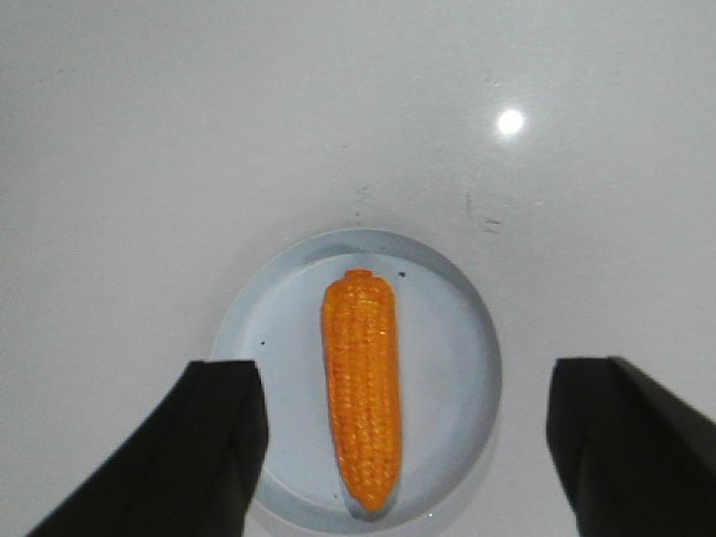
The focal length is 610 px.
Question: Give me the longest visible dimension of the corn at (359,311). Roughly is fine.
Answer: approximately 5in

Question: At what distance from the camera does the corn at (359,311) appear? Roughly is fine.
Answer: approximately 14in

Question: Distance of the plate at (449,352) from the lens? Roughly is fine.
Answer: approximately 15in

